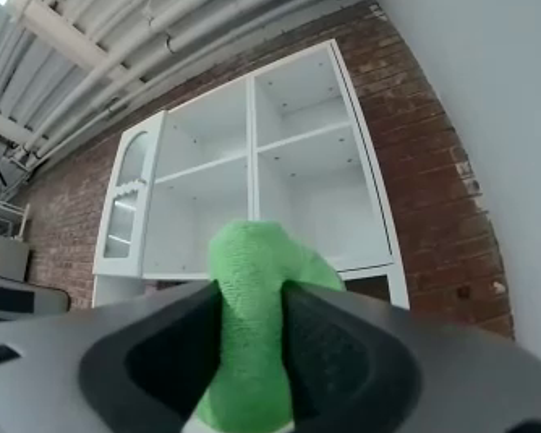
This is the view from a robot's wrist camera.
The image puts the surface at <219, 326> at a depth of 10.0 cm.
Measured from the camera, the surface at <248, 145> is 66.0 cm away.
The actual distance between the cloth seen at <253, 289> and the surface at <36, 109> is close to 343.6 cm.
